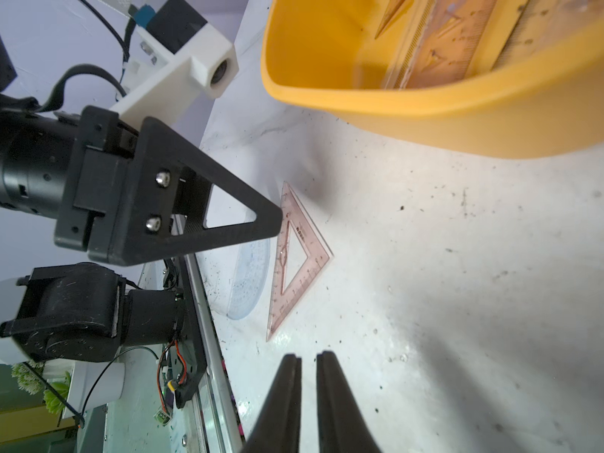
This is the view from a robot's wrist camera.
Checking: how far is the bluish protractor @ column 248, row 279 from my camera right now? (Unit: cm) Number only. 23.9
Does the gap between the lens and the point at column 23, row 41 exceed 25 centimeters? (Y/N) Y.
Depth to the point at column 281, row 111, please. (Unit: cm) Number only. 24.7
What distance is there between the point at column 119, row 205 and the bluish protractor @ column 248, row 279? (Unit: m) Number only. 0.134
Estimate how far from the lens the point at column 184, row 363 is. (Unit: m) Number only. 0.288
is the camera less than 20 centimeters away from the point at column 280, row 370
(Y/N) Y.
